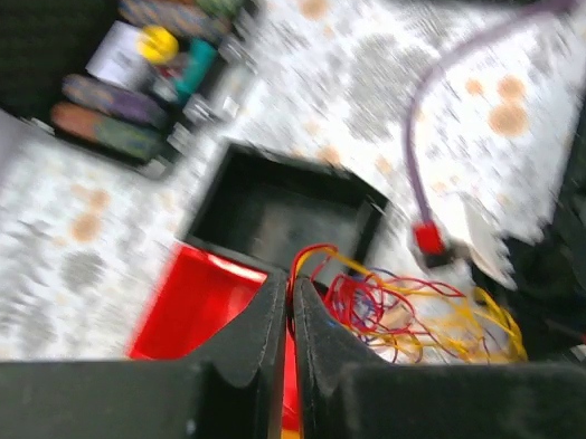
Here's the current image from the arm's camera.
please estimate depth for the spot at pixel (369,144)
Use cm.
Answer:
51.3
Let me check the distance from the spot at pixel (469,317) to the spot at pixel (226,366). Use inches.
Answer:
15.7
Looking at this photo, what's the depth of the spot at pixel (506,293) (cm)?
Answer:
30.9
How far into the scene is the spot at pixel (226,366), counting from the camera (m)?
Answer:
0.073
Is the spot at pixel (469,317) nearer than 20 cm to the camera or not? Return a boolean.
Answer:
False
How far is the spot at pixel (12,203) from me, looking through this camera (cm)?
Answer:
62.0
